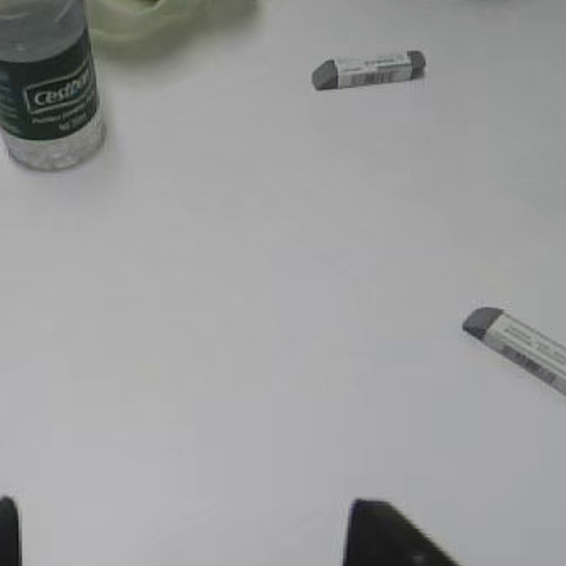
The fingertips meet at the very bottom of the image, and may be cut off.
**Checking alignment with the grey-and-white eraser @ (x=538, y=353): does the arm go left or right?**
right

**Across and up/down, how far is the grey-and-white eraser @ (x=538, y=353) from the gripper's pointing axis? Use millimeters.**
right 169, then down 73

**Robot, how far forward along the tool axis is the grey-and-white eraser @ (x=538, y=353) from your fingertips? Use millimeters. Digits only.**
256

